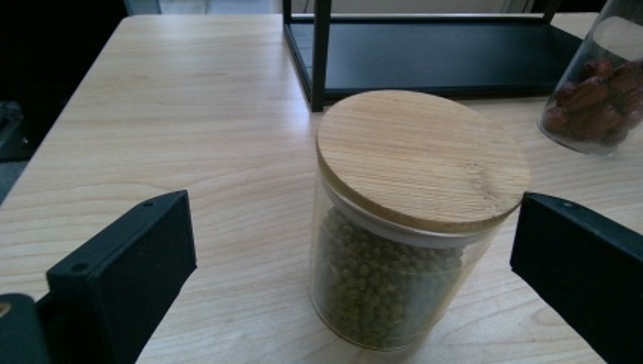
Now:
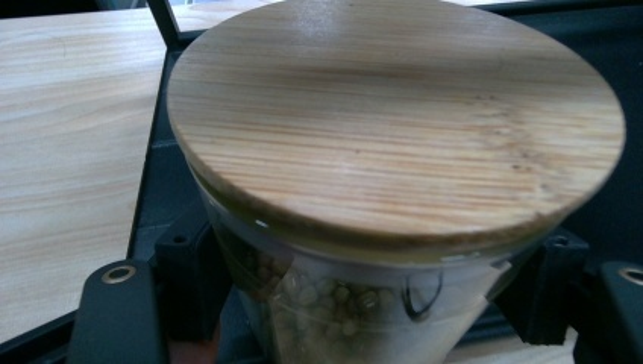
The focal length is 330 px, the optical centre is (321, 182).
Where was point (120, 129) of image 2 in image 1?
[271, 50]
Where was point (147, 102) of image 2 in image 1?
[279, 43]
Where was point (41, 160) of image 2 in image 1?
[238, 57]
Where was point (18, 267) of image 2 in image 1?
[250, 82]
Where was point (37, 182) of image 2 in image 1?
[241, 62]
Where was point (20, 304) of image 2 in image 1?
[258, 90]
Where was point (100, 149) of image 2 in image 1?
[265, 55]
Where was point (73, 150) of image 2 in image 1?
[252, 55]
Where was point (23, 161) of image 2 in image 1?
[229, 57]
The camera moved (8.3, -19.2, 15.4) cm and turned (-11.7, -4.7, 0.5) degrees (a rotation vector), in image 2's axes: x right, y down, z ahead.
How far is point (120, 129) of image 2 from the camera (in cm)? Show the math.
Match in image 1: (271, 50)
Lens distortion: small
With the camera's turn undone = (271, 50) rotated by (11.7, 4.7, -0.5) degrees = (293, -34)
Disparity in x = 293 - 120 = 173 px
Pixels from centre = 293 - 321 = -28 px
Depth = (focal length · move right - pixels from centre · move ahead) / disparity = (330 · 8.3 - (-28) · 15.4) / 173 = (2739 - (-431.2)) / 173 = 3170.2 / 173 = 18.3 cm
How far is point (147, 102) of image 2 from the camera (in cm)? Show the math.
Match in image 1: (279, 43)
Lens distortion: small
With the camera's turn undone = (279, 43) rotated by (11.7, 4.7, -0.5) degrees = (301, -43)
Disparity in x = 301 - 147 = 154 px
Pixels from centre = 301 - 321 = -20 px
Depth = (focal length · move right - pixels from centre · move ahead) / disparity = (330 · 8.3 - (-20) · 15.4) / 154 = (2739 - (-308)) / 154 = 3047 / 154 = 19.8 cm
